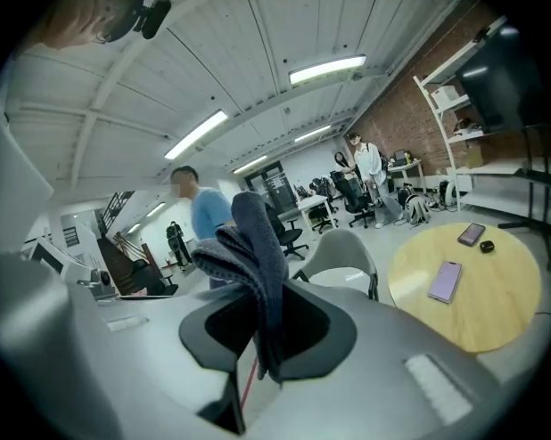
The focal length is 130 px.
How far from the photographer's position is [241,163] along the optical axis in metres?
4.099

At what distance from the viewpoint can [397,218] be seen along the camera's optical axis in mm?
1819

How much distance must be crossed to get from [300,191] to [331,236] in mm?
2972

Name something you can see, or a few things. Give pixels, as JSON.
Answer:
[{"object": "dark blue folded cloth", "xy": [250, 248]}]

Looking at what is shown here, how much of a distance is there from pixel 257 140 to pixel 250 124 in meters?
0.891

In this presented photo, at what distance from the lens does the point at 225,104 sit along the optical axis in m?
1.639

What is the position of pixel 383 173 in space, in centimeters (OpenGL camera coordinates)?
(162.1, 68.3, -163.4)

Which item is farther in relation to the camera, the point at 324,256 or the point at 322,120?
the point at 322,120

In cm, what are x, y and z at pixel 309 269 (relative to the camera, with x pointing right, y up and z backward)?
(23.7, -34.3, -89.2)

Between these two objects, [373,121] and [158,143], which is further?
[373,121]

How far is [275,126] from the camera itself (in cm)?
306.4

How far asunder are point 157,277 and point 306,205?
10.624 feet

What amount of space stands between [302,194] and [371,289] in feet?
11.137

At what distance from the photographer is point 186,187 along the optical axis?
826 mm

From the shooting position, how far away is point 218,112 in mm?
1319

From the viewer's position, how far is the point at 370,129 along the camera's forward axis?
2.970 meters

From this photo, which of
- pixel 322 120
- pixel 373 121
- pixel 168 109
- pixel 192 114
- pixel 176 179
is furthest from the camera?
pixel 322 120

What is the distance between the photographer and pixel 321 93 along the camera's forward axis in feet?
7.087
